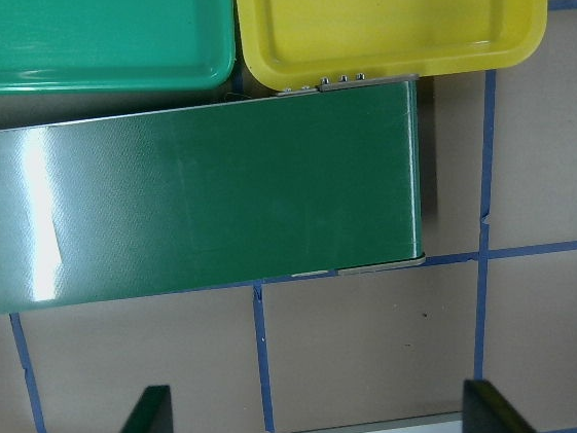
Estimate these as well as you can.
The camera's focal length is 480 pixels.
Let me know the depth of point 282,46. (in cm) 42.5cm
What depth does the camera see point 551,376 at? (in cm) 54.8cm
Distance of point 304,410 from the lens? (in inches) 20.9in
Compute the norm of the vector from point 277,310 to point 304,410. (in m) 0.129m
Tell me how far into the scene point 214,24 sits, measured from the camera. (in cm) 40.4cm
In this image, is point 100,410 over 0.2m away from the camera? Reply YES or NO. YES
